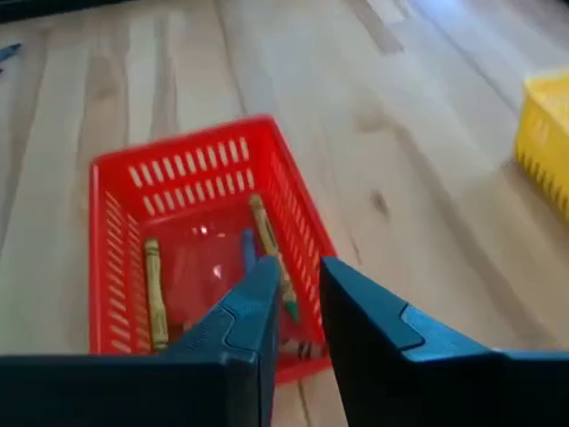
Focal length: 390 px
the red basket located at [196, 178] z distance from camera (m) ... 0.25
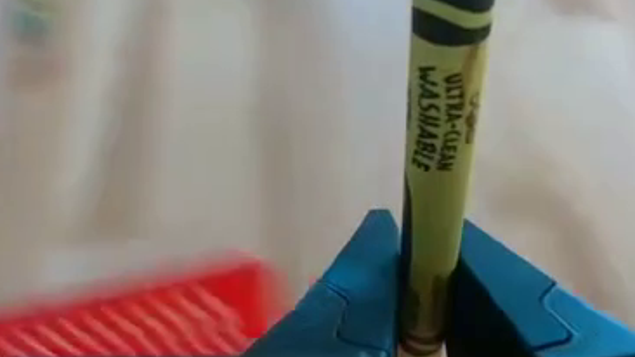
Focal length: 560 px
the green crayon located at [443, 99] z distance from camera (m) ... 0.06
